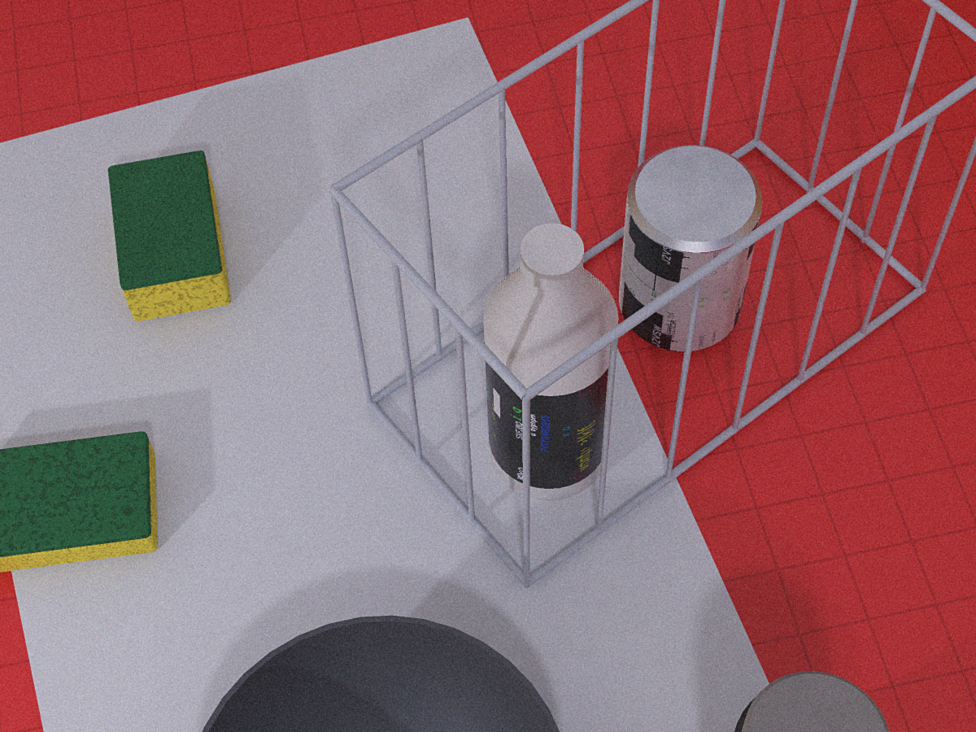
Question: Measure the can at <684, 235> to the surface at <476, 715>, straight line.
Answer: Approximately 27.7 cm.

Question: Range to the surface at <507, 477>?
Answer: Approximately 91.1 cm.

Question: Is the bottle at <533, 345> further back in the scene than the sponge at <167, 236>?
Answer: No.

Question: Checking: how far is the surface at <18, 534> from my camera right now?
Answer: Approximately 88.2 cm.

Question: Guess how far the can at <684, 235> is from the lens.
Answer: Approximately 87.2 cm.

Question: How far are the bottle at <533, 345> and the surface at <629, 363> from each other?
Answer: Approximately 18.2 cm.

Question: Which of the surface at <799, 691> and the surface at <629, 363> is at the greater distance from the camera?
Answer: The surface at <629, 363>.

Question: Estimate the camera's range to the surface at <476, 715>.
Answer: Approximately 82.2 cm.

